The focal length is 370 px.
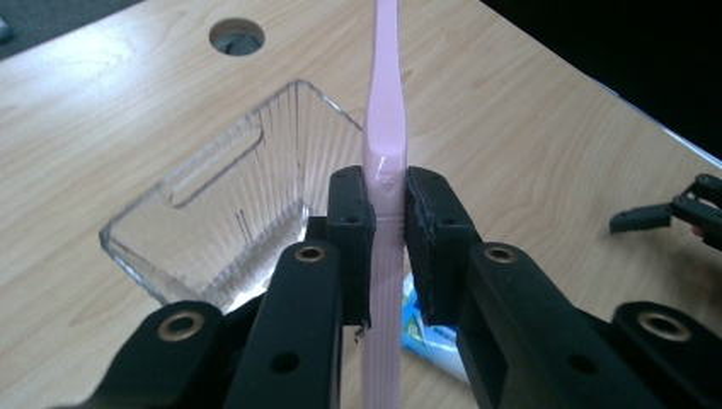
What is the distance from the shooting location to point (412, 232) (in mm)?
94

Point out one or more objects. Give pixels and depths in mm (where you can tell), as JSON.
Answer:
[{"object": "clear plastic box", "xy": [212, 212]}, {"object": "pale pink toothbrush", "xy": [383, 128], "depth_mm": 97}]

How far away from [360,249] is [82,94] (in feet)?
1.019

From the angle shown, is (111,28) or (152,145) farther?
(111,28)

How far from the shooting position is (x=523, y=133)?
341mm

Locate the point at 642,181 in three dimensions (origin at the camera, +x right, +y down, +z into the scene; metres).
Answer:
(0.263, -0.022, 0.342)

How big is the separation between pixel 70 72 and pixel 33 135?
62 mm

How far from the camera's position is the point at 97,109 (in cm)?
28.0

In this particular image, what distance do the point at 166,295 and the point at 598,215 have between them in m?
0.331

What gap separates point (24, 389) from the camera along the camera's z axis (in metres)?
0.201

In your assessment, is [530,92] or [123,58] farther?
[530,92]

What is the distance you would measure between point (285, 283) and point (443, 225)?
0.114 feet

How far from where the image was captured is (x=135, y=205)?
0.452ft

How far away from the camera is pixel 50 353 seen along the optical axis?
0.210 metres

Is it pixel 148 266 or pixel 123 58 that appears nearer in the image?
pixel 148 266

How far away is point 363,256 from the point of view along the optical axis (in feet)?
0.264

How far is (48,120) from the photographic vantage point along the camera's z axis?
0.885 ft

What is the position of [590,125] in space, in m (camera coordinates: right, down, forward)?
(0.225, -0.078, 0.361)
